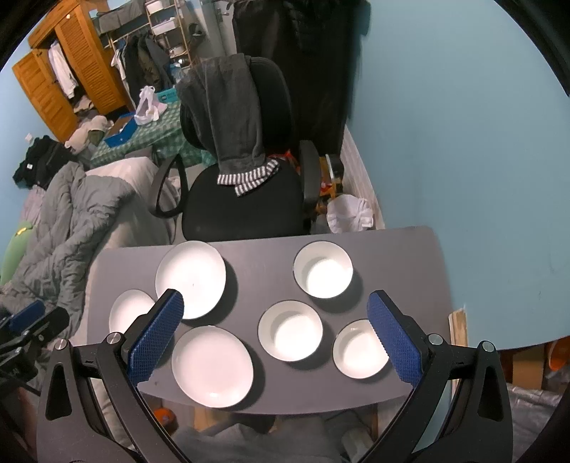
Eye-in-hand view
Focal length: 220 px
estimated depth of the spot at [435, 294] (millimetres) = 377
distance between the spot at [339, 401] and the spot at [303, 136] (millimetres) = 1136
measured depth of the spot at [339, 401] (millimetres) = 311
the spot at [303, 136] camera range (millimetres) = 1090
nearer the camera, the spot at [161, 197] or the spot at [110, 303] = spot at [110, 303]
